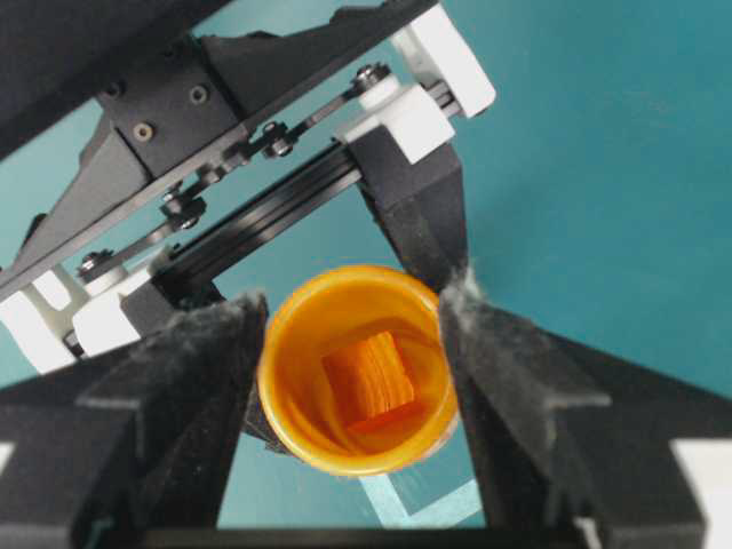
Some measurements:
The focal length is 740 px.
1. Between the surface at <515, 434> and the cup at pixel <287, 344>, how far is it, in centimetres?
8 cm
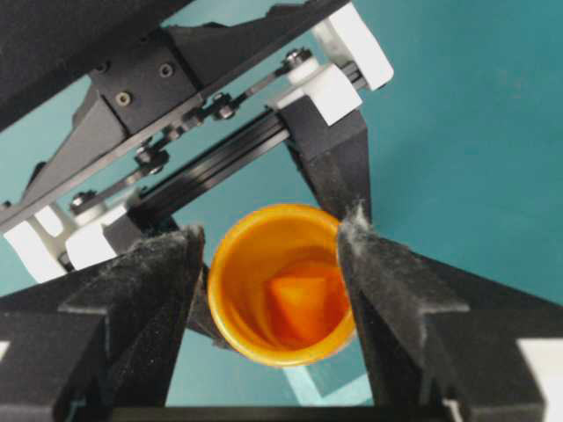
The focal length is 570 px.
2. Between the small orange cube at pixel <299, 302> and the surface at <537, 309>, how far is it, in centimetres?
9 cm
